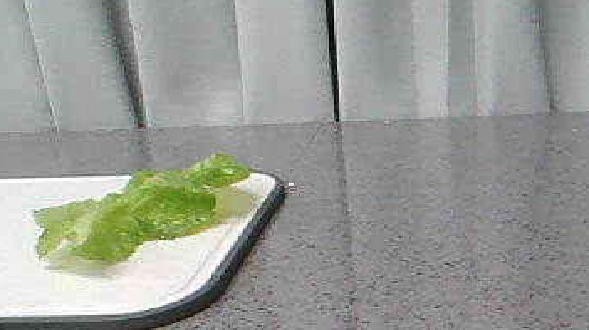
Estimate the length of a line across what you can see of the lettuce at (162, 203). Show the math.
Real size ≈ 14.4 cm
Edge pixels: (36, 251), (248, 171)
Apparent size = √((248 − 36)² + (251 − 171)²) = 227 px
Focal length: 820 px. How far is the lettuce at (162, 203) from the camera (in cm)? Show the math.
Distance from the camera = focal length × real size ÷ apparent size = 820 × 14.4 ÷ 227 = 52.0 cm
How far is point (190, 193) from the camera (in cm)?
50.1
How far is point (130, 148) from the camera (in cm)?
73.1
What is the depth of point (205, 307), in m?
0.412
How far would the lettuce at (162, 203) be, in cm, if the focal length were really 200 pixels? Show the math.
Distance from the camera = focal length × real size ÷ apparent size = 200 × 14.4 ÷ 227 = 12.7 cm
